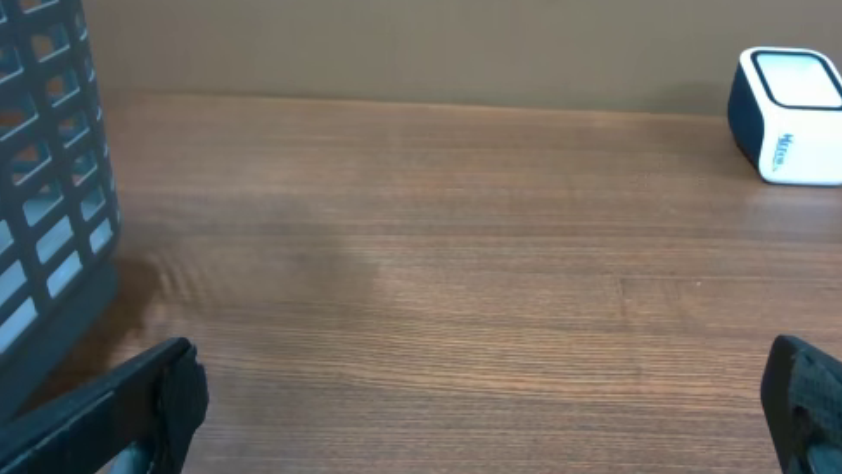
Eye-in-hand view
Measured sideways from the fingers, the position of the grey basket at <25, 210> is 8.7in left.
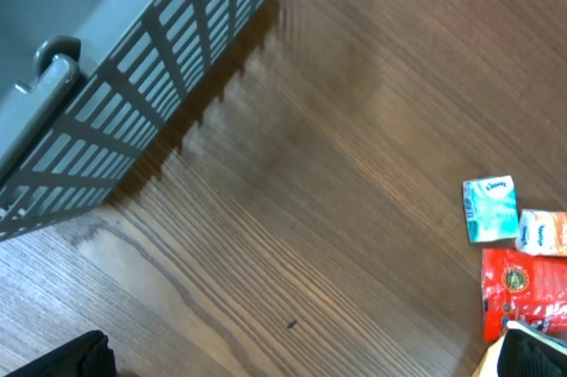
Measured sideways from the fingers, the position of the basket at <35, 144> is 5.2in left.
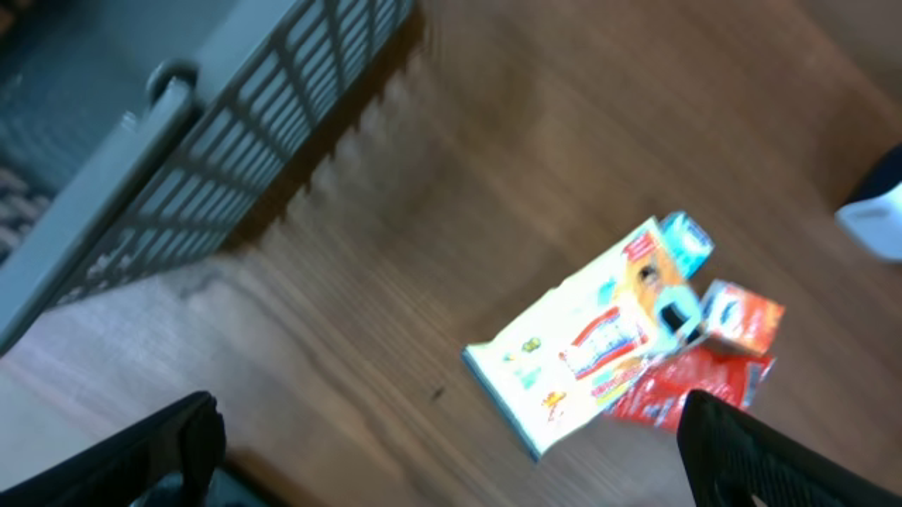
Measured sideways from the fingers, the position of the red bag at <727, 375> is 10.5in right.
